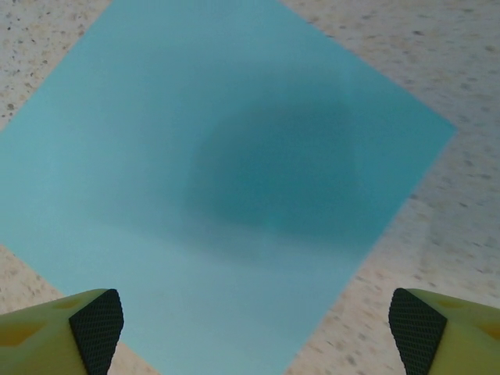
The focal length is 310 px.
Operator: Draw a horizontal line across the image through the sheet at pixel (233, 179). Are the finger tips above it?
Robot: No.
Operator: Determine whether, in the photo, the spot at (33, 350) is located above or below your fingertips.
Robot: Below.
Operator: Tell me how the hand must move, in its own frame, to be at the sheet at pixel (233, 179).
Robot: 1.1 centimetres left / 0.8 centimetres up / 7.6 centimetres forward.
